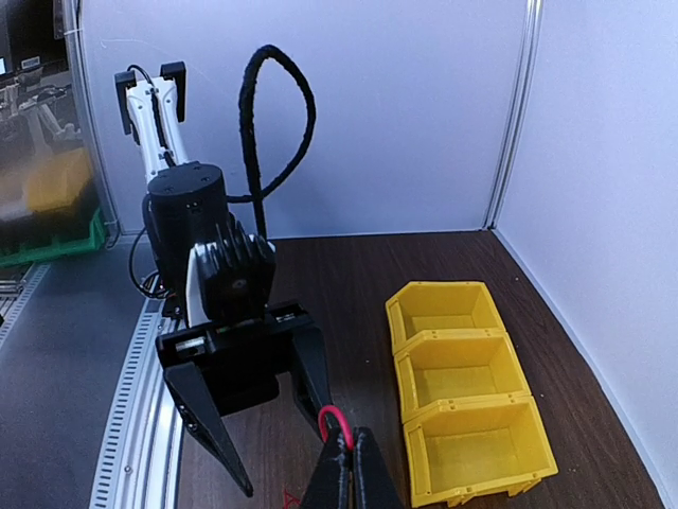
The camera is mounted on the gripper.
Query: what is distance of the spot at (x=237, y=495) to the camera
Use a full sentence.
Result: The spot at (x=237, y=495) lies at roughly 14.7 inches from the camera.
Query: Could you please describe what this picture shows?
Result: A black and white robot arm with a two-fingered gripper reaches over a dark wooden surface beside a row of three empty yellow bins, with another gripper's fingertips at the bottom edge holding a thin red cord-like item.
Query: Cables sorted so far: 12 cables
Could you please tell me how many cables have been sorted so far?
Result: 12 cables
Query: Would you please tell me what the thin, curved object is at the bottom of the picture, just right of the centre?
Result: A red cord-like item
